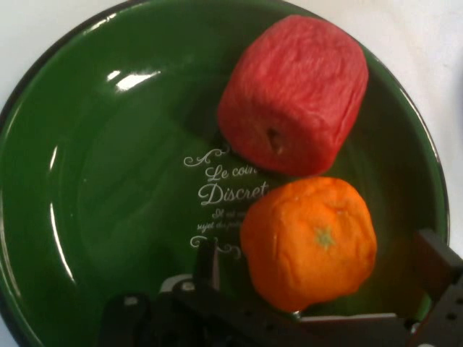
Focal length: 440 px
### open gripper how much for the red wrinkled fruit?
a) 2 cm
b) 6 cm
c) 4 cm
b

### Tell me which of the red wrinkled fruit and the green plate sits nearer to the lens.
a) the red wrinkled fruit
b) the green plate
a

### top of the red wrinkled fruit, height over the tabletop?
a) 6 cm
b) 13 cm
a

